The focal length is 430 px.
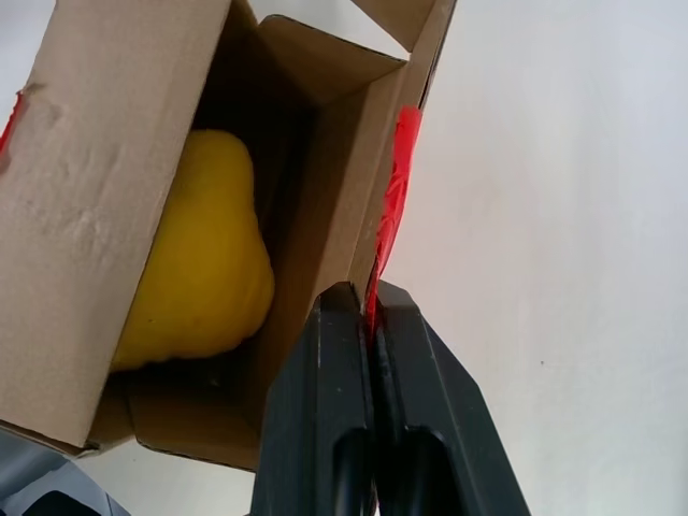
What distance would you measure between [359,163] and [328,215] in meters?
0.019

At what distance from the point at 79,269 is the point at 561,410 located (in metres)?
0.195

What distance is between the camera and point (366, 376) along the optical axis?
61 millimetres

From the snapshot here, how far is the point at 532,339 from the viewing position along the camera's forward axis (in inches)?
7.54

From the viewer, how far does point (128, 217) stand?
3.42 inches

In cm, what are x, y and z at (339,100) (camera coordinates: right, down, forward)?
(0.1, -5.7, 15.6)

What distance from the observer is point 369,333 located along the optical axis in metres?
0.072

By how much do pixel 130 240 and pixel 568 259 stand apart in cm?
18.6

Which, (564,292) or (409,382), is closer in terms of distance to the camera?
(409,382)

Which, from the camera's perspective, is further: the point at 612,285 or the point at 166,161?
the point at 612,285

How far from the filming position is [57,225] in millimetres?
86

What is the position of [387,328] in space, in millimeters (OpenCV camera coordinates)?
(8, 12, 70)

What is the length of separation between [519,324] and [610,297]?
1.72 inches

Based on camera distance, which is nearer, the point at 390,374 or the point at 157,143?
the point at 390,374

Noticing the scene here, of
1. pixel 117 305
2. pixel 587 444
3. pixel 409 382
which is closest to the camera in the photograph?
pixel 409 382

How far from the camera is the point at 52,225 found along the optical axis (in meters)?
0.086

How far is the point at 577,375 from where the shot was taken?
18.9cm

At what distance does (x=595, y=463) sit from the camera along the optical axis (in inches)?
7.22

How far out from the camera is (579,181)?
0.656 ft

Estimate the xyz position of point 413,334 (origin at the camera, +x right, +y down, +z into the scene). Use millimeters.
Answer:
(12, 13, 69)

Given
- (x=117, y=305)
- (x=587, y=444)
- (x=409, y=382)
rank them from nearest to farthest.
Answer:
(x=409, y=382) → (x=117, y=305) → (x=587, y=444)

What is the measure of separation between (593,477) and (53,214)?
22.3 centimetres
